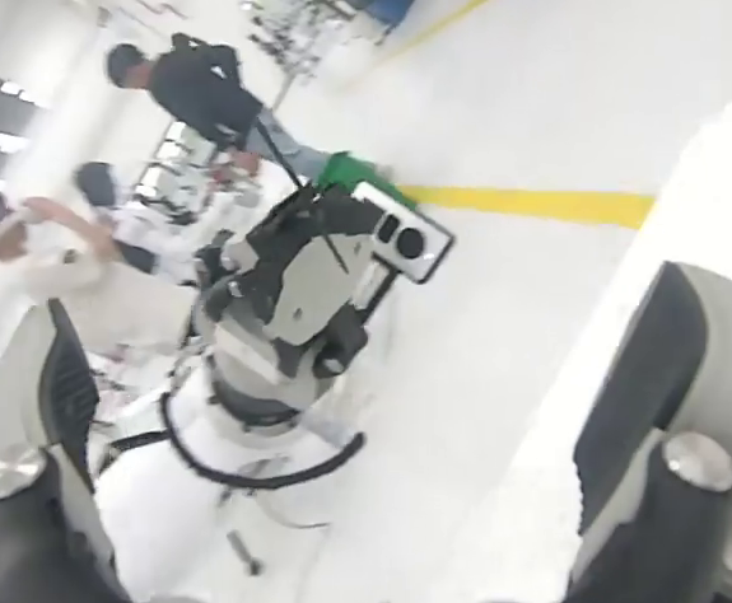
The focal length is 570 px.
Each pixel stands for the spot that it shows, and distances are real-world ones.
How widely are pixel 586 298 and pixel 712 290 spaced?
60.09 inches

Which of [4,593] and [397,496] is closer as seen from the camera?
[4,593]

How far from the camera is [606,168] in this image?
1.698m

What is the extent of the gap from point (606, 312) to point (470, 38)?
130.21 inches

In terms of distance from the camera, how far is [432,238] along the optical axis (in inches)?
13.06

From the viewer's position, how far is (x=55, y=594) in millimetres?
67

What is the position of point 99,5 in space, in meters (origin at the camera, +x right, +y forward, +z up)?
(-3.158, 6.306, 3.514)

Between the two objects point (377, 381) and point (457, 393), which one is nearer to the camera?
point (457, 393)

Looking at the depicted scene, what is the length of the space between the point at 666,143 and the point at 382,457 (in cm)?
130.5

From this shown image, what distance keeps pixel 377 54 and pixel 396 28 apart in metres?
0.314

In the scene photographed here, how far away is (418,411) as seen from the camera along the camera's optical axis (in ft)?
6.368

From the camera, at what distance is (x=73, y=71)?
633.4cm

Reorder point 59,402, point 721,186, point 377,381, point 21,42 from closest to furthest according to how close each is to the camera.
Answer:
point 59,402, point 721,186, point 377,381, point 21,42

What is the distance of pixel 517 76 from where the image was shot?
99.26 inches

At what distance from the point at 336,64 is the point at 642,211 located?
535.1 cm

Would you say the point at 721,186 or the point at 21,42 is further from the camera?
the point at 21,42

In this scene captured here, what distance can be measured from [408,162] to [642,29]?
146.8 centimetres

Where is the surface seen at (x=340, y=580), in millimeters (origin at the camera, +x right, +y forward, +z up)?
(-87, 1855, -875)

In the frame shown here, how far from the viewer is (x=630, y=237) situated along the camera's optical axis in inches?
58.63

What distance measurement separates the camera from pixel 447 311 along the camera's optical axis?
2.092 metres

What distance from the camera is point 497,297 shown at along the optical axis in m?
1.870

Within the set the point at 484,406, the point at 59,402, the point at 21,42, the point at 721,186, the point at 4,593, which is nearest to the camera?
the point at 4,593

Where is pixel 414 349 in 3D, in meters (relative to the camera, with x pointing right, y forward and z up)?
(0.174, 2.163, -0.169)
